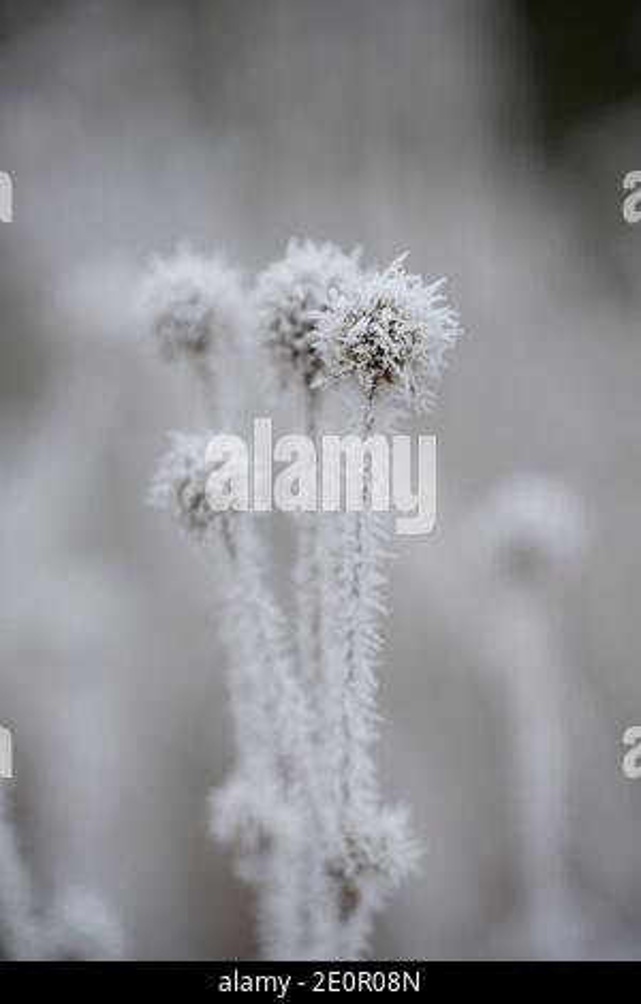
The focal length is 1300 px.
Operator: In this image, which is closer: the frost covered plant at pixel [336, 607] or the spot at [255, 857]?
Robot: frost covered plant at pixel [336, 607]
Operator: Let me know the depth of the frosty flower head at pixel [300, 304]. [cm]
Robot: 20.8
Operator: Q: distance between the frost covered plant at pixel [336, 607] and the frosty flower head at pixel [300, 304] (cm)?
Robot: 4.9
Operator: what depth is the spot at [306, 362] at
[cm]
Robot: 20.9
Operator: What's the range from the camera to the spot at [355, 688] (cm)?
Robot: 20.0
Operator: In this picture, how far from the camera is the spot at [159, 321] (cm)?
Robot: 22.9
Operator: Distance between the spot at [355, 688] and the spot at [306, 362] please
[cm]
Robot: 5.3
